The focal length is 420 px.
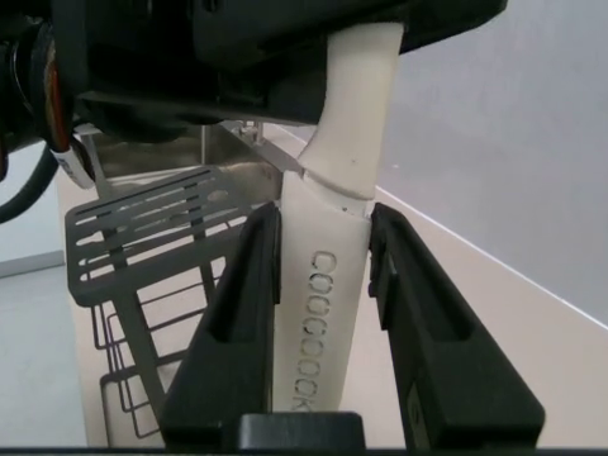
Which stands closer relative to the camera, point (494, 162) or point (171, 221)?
point (171, 221)

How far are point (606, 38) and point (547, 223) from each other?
243 millimetres

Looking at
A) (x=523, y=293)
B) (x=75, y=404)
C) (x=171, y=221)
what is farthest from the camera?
(x=75, y=404)

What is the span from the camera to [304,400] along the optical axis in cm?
13.0

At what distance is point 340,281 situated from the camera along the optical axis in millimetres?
116

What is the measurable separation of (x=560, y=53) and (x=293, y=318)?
569 mm

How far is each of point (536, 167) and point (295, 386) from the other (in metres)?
0.582

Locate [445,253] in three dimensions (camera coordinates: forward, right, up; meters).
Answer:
(0.588, 0.199, -0.037)

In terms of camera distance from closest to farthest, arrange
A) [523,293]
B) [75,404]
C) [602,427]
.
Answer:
1. [602,427]
2. [523,293]
3. [75,404]

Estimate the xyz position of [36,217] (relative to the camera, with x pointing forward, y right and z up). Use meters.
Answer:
(1.563, -1.030, 0.041)

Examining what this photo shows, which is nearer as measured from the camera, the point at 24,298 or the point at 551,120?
the point at 551,120

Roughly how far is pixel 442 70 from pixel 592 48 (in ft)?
0.762

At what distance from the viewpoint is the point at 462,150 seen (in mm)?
693

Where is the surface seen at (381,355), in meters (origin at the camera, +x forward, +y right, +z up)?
(0.442, 0.083, -0.136)

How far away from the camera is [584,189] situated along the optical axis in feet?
1.768

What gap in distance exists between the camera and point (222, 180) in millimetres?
312

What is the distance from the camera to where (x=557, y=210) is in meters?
0.577

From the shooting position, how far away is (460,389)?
6.9 centimetres

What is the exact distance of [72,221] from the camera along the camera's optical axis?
28.9cm

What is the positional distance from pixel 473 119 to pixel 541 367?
394 mm

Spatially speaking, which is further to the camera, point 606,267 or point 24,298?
point 24,298

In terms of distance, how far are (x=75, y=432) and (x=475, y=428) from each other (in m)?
1.326

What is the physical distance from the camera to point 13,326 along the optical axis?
1.421 m
